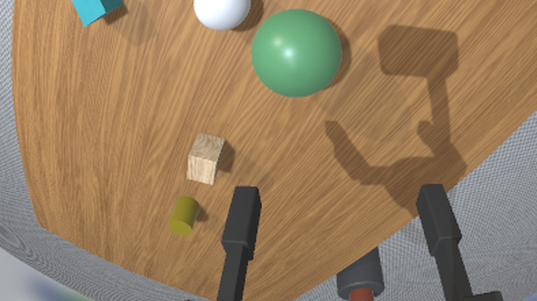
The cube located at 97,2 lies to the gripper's left.
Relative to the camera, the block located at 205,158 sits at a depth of 27.1 cm.
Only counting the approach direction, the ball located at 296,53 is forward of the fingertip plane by 8.9 cm.
